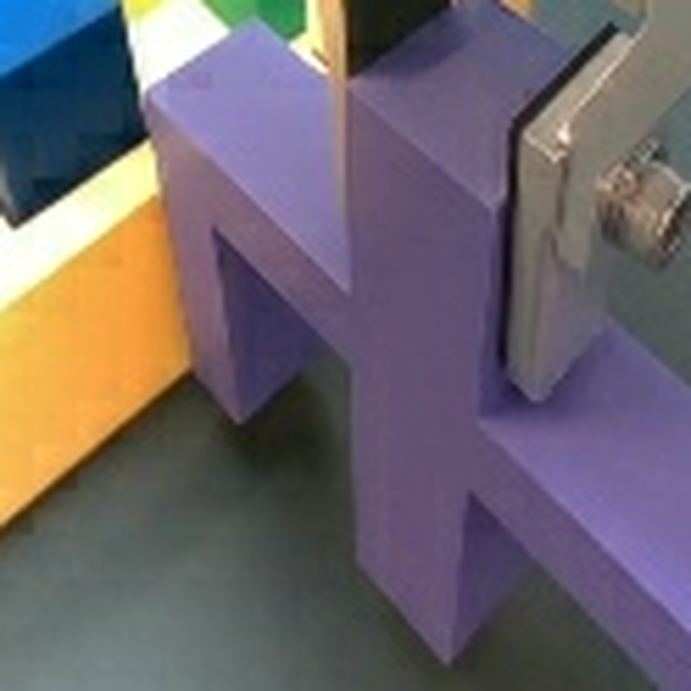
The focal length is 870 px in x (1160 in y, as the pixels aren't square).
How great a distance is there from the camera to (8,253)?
208 millimetres

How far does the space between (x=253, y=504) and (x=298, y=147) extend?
0.083 meters

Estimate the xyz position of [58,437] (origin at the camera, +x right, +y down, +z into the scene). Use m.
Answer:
(-0.073, 0.018, 0.230)

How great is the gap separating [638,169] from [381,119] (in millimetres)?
39

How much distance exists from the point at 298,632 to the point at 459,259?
0.364 feet

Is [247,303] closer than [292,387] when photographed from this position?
Yes

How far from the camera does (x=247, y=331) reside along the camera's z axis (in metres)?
0.219

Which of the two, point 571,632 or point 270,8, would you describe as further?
point 270,8

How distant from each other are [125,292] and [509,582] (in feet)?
0.357

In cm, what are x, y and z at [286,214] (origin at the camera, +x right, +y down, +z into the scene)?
(-1.1, -1.9, 17.3)

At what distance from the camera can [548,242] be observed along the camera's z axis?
0.119 metres

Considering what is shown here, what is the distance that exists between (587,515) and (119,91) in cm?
14.0

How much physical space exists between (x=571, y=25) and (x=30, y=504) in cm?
23.4

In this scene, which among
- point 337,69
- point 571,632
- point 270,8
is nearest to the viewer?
point 337,69

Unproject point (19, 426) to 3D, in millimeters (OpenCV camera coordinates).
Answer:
(-79, 15, 218)

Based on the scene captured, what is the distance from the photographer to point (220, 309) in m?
0.210

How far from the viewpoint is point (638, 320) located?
263mm

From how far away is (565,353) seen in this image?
13.6 cm

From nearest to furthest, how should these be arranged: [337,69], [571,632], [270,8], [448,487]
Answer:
[337,69] < [448,487] < [571,632] < [270,8]

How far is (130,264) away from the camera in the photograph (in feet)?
0.723

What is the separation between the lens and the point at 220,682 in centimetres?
21.0

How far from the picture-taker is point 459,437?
0.492ft

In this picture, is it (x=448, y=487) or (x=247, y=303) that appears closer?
(x=448, y=487)
